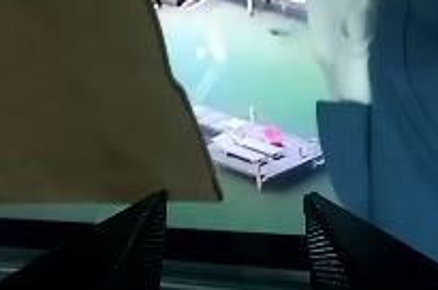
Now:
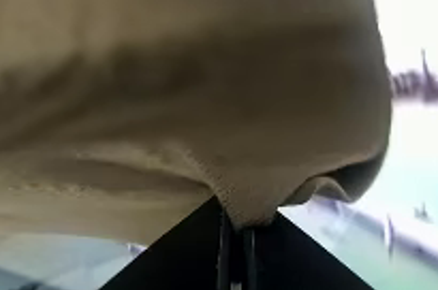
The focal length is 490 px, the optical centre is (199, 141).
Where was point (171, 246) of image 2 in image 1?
on the gripper
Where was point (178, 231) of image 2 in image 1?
on the gripper
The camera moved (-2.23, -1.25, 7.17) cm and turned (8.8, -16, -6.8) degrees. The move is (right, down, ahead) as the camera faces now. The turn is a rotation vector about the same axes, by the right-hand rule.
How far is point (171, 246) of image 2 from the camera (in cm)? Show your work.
In image 1: it moves with the camera, so can't triangulate
Depth by eye ≈ 12.1 cm
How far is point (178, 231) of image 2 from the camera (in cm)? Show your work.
In image 1: it moves with the camera, so can't triangulate
Depth by eye ≈ 12.3 cm
